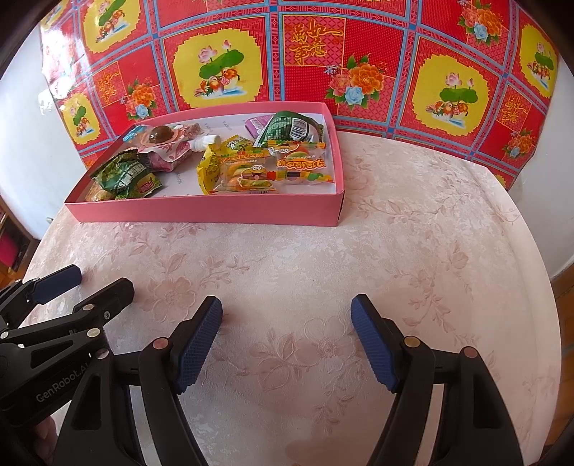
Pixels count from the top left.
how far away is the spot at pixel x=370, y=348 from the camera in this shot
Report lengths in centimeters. 8.4 cm
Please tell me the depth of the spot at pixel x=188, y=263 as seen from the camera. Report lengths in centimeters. 13.9 cm
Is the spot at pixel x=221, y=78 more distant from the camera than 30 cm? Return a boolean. false
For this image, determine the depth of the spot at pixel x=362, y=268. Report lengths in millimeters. 136 mm
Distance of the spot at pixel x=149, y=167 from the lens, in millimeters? 182 mm
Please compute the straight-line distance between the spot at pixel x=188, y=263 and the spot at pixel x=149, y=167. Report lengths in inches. 4.8 in
